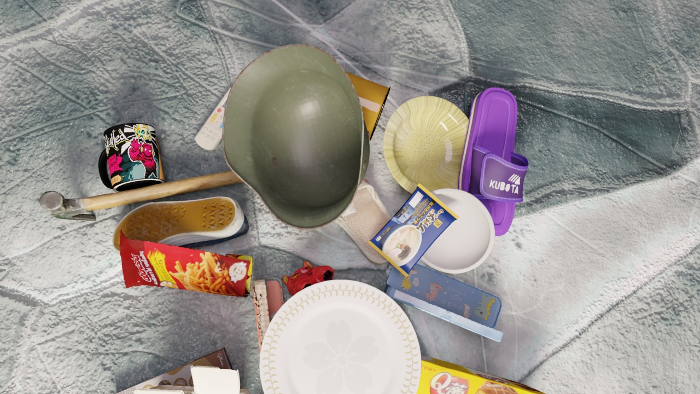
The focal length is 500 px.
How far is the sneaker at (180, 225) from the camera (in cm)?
84.4
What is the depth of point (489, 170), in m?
0.837
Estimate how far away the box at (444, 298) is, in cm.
85.4
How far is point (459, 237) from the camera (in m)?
0.849
